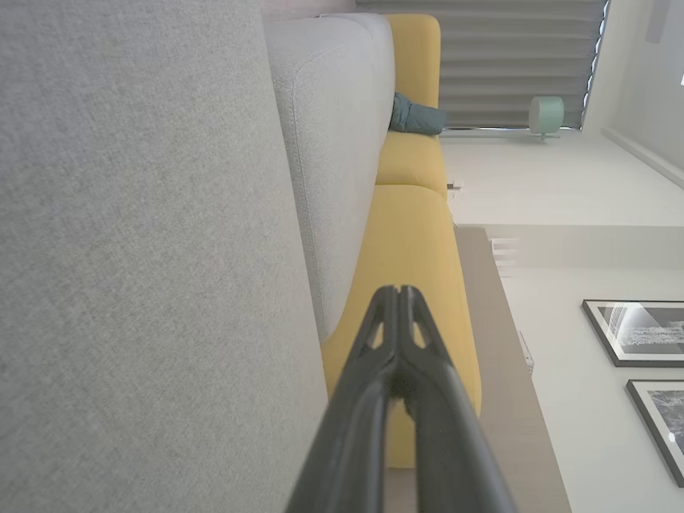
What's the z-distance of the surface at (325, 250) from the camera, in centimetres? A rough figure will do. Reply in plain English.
The surface at (325, 250) sits 73 cm from the camera.

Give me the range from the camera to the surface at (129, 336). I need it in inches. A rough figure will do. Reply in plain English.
The distance from the camera to the surface at (129, 336) is 7 in.

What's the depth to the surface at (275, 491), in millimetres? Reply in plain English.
The distance between the lens and the surface at (275, 491) is 352 mm.

